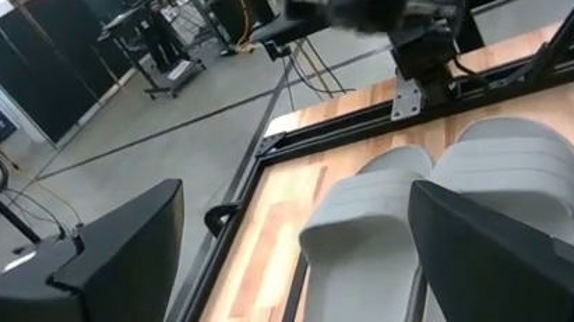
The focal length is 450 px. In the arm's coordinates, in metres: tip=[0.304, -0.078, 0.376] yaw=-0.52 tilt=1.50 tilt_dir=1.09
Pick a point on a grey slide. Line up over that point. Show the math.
Grey slide: pixel (356, 243)
Going straight down, the gripper lands: below the image
Error right in the image ≈ -0.019 m
Error up in the image ≈ 0.196 m
Image right, in the arm's axes = (cos(yaw), sin(yaw)) = (cos(-0.52), sin(-0.52)) = (0.868, -0.497)
Image up, in the arm's axes = (-sin(yaw), cos(yaw)) = (0.497, 0.868)
Move = error right * image right + error up * image up = -0.019 * (0.868, -0.497) + 0.196 * (0.497, 0.868) = (0.081, 0.180) m
Target = tip + move = (0.304, -0.078) + (0.081, 0.180) = (0.385, 0.102) m
Length of the move = sqrt(0.081^2 + 0.180^2) = 0.197 m
Already lined up (within 0.02 m)? 0.197 >= 0.02, so no
